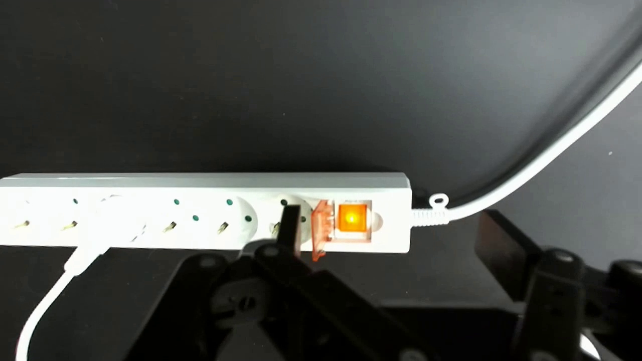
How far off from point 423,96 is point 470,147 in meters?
0.052

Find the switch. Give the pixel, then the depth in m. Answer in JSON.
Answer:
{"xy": [352, 218], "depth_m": 0.254}

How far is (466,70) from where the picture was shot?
0.257 metres

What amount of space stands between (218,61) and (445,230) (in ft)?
0.719

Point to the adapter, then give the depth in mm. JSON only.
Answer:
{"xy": [201, 201], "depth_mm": 256}

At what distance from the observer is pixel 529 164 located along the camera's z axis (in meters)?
0.272

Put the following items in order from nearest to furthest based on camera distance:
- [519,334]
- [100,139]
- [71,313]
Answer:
[519,334], [100,139], [71,313]

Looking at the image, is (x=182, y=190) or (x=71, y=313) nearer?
(x=182, y=190)

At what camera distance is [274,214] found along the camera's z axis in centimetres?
25.6

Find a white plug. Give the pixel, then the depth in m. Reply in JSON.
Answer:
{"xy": [108, 221], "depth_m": 0.263}

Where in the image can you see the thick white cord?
(562, 145)

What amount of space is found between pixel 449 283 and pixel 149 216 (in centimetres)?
24.4

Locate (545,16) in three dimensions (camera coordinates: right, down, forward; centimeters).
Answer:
(14.6, -10.9, 24.2)

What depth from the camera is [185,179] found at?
0.275m

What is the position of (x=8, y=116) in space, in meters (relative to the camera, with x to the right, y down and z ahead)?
(-0.259, -0.054, 0.303)

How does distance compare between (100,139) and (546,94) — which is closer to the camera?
(546,94)

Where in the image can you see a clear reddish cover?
(321, 228)

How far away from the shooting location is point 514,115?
0.263 meters

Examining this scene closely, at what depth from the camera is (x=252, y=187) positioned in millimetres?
253

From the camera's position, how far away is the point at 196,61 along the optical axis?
274 millimetres

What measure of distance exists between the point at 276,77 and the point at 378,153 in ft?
0.311

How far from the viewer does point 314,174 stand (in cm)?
27.9
